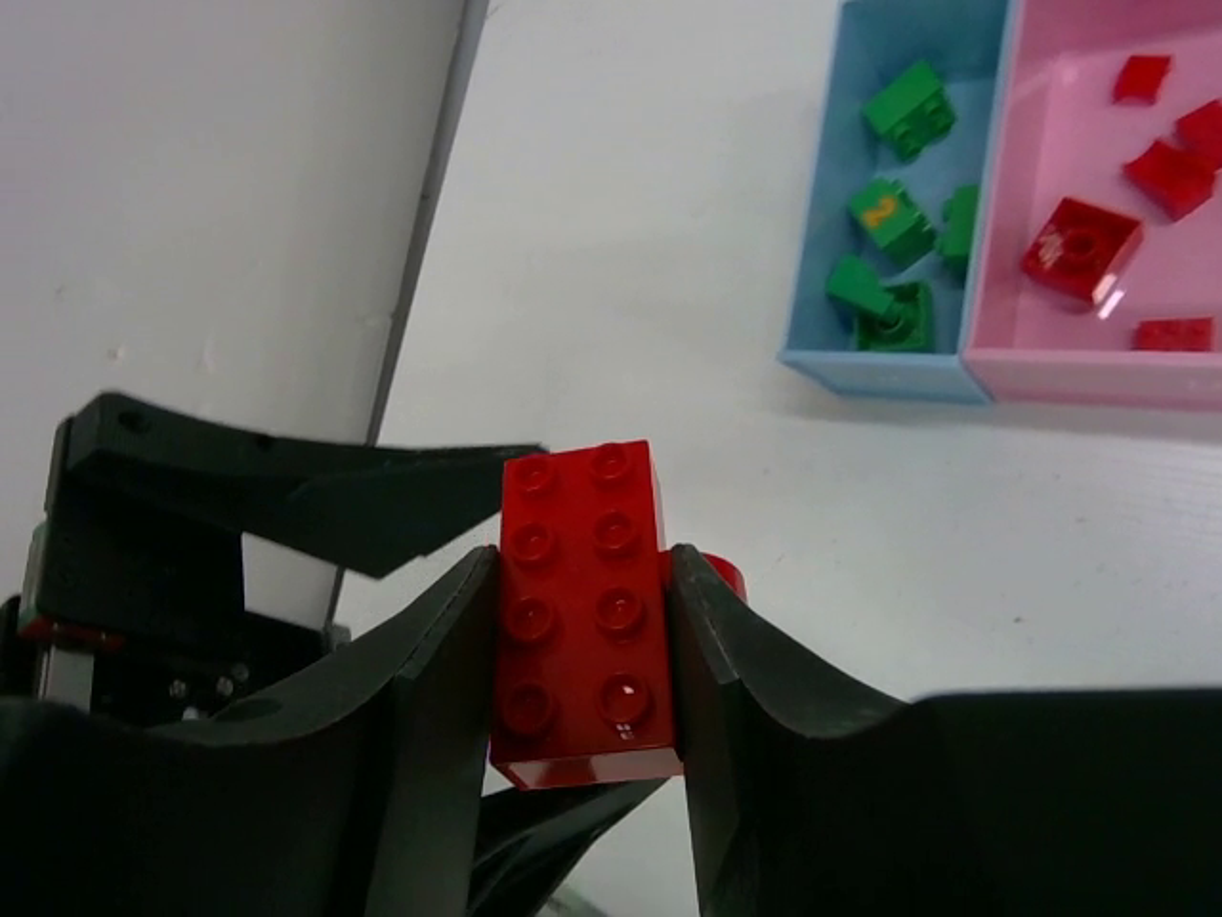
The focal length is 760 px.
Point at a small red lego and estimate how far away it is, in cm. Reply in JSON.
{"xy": [1083, 247], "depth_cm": 30.7}
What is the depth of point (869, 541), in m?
0.36
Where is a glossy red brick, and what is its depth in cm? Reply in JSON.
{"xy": [583, 660], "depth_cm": 12.7}
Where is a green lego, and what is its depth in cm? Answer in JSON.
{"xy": [909, 115], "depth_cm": 34.5}
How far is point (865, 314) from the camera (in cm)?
34.5
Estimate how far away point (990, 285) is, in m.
0.29
